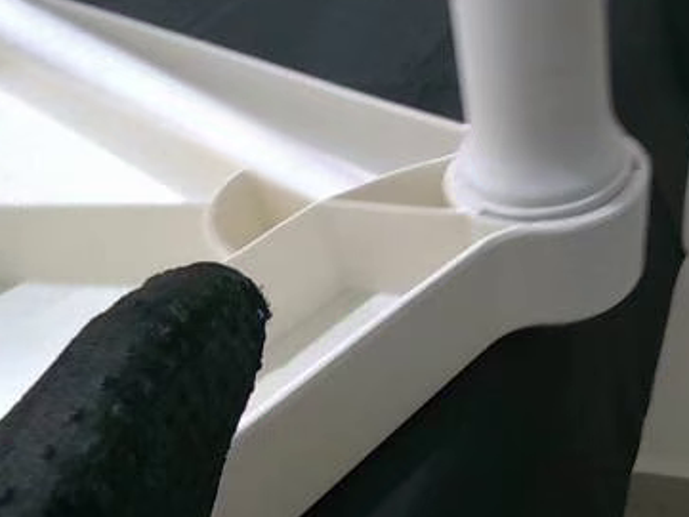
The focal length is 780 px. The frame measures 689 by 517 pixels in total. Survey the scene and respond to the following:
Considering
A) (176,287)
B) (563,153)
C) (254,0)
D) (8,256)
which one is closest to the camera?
(176,287)

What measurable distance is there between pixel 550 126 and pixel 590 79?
1.7cm

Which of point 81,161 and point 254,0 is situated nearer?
point 81,161

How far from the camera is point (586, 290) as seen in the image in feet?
0.741

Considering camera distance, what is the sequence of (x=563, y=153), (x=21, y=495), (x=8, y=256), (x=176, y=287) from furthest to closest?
(x=8, y=256), (x=563, y=153), (x=176, y=287), (x=21, y=495)

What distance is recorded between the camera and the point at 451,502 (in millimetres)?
199

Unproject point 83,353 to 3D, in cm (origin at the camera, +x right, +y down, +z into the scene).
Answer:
(-2.4, 0.9, 7.7)

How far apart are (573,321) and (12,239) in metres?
0.198

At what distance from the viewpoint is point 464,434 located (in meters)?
0.211

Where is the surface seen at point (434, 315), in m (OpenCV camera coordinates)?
(0.024, 0.015, 0.207)

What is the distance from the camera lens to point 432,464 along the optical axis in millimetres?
203

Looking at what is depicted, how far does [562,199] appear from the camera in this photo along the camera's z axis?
218 millimetres

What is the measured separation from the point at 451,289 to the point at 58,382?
146mm

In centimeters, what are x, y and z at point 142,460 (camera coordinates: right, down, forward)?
(-1.7, 1.8, 7.2)

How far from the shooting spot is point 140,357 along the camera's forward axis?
0.076 meters

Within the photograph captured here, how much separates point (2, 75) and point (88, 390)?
40.5 centimetres

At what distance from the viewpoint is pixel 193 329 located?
3.34 inches

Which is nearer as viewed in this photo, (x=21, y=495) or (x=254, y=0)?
(x=21, y=495)

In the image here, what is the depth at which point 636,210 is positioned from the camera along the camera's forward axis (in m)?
0.222

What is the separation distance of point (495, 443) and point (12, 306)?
17.5cm

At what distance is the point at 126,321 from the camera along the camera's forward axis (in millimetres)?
82

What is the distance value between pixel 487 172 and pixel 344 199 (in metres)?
0.045
